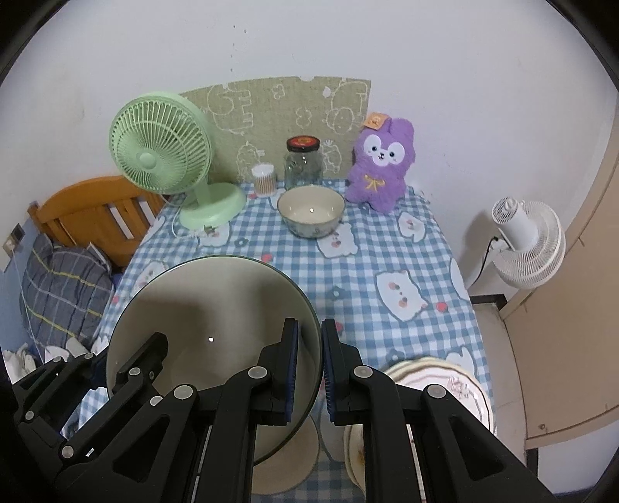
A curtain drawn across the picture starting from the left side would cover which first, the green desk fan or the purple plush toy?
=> The green desk fan
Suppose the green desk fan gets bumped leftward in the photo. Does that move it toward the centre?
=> No
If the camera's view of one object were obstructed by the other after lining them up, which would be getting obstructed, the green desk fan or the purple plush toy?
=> The purple plush toy
